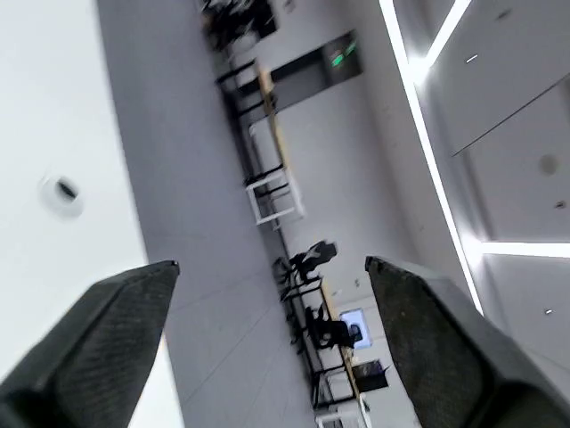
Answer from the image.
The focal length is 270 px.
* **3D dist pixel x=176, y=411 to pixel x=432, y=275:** 46.2 cm
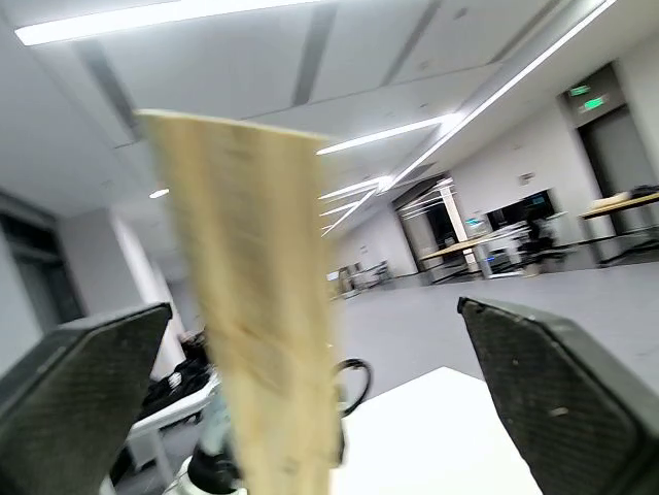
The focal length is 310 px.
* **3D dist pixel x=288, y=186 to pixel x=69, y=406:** 6.9 cm
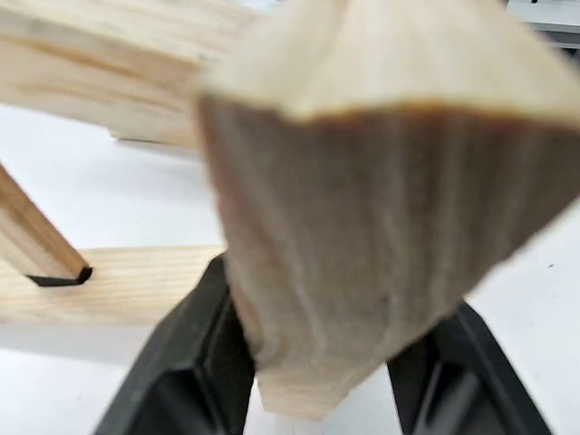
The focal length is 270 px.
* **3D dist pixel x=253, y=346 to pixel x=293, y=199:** 4.3 cm
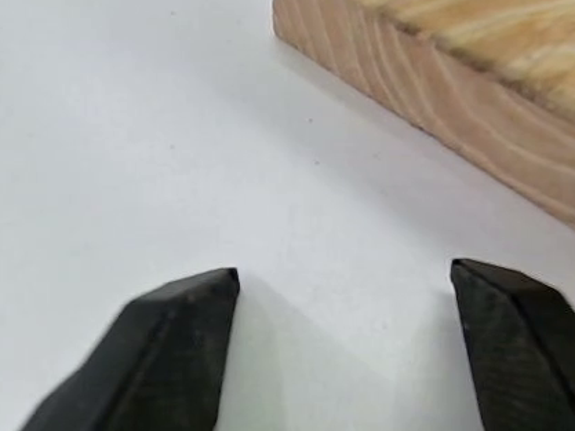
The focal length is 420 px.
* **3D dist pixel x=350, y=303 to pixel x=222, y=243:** 3.8 cm
